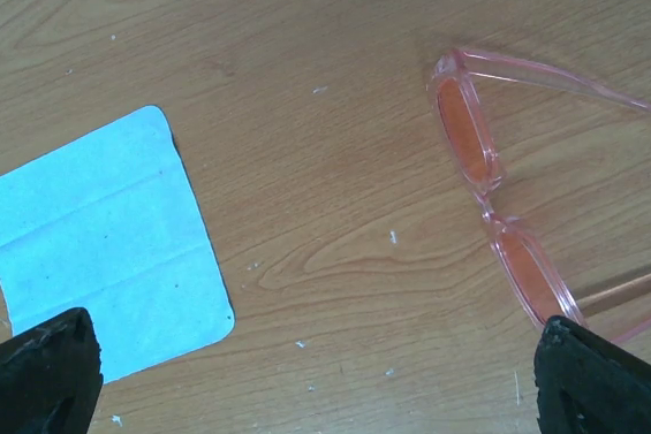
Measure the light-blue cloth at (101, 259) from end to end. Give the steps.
True size ≈ 14.0 cm
Endpoints: (61, 148), (141, 369)
Size in pixels = √((141 − 61)² + (369 − 148)²) = 235 px
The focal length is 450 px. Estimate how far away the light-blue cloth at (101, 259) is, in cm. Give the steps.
Distance = focal length × true size ÷ size in pixels = 450 × 14.0 ÷ 235 = 26.8 cm
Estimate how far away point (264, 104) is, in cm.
25.5
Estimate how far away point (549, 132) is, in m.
0.227
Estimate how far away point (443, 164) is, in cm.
23.5
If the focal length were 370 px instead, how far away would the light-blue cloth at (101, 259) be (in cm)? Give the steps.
Distance = focal length × true size ÷ size in pixels = 370 × 14.0 ÷ 235 = 22.0 cm
